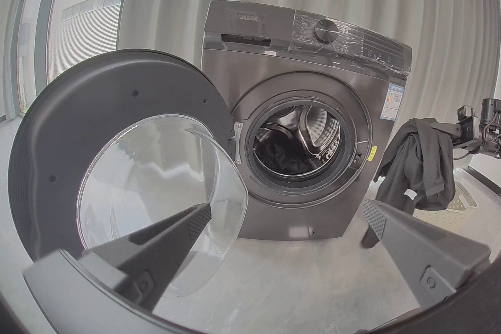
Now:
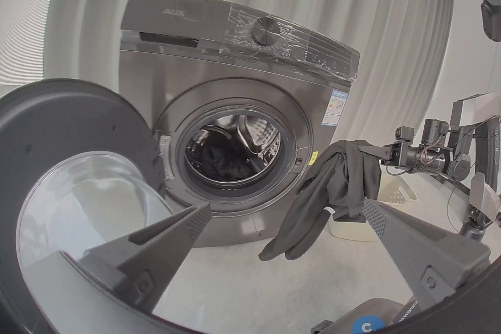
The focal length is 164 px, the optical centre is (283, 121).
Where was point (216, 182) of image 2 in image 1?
[278, 174]
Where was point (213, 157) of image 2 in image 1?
[275, 152]
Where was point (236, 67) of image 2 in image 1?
[302, 62]
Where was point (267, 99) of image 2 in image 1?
[330, 92]
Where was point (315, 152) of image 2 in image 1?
[374, 147]
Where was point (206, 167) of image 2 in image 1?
[267, 161]
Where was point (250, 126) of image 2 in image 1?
[310, 127]
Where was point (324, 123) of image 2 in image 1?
[382, 116]
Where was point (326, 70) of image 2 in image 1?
[381, 64]
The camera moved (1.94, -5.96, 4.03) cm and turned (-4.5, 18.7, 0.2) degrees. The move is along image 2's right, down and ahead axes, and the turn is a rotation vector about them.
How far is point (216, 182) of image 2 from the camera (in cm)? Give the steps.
In image 1: (278, 174)
Lens distortion: too large to triangulate
Estimated depth ≈ 52.0 cm
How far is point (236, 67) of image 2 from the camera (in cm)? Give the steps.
In image 1: (302, 62)
Lens distortion: small
With the camera's turn undone = (302, 62) rotated by (4.5, -18.7, -0.2) degrees = (247, 46)
Parallax in y = 46 − 67 = -21 px
Pixels from centre = 46 − 121 = -75 px
Depth = (focal length × move down − pixels from centre × move ahead) / parallax = (164 × (-5.96) − (-75) × 4.03) / (-21) = (-977.44 − (-302.25)) / (-21) = -675.19 / (-21) = 32.2 cm
